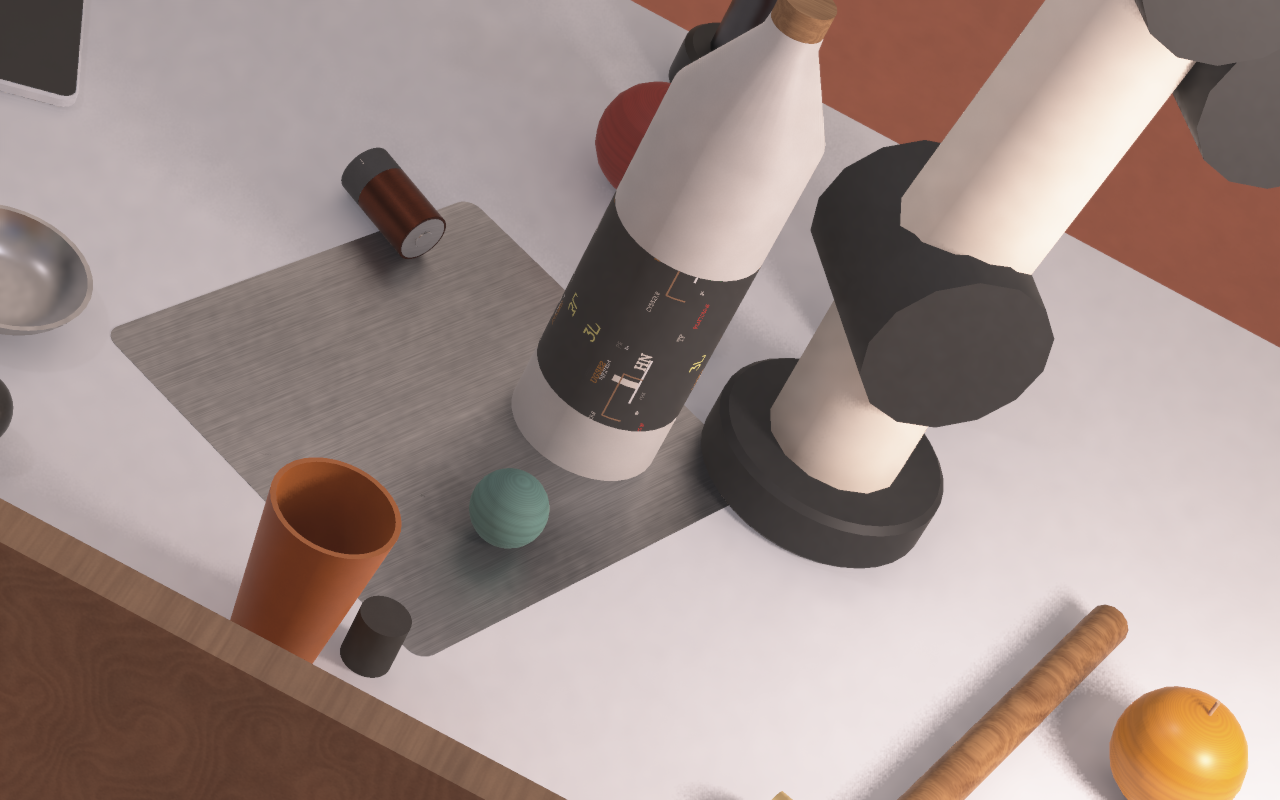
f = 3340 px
The bottle at (678,247) and the surface at (776,262) sit about 0.3 metres from each other.
The cap at (375,636) appears at a camera distance of 1.7 metres.
Along the camera's viewing axis, the battery at (393,203) is 1.9 metres out.
Relative to the camera, the bottle at (678,247) sits at a depth of 1.7 metres.
The estimated depth of the ball at (509,508) from the camera is 1.8 metres.
Seen from the camera, the surface at (776,262) lies at a depth of 2.1 metres.
The surface at (1242,35) sits 1.7 metres from the camera.
